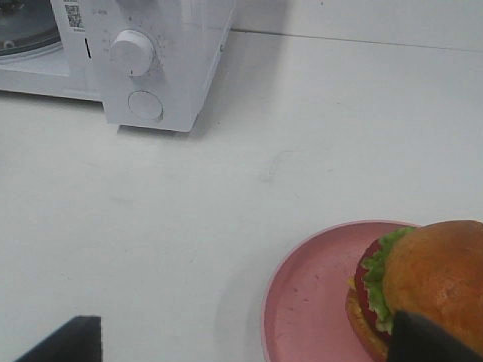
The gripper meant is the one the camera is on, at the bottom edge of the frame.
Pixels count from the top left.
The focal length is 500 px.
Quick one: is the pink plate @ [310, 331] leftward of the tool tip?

No.

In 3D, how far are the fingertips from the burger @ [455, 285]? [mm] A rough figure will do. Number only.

222

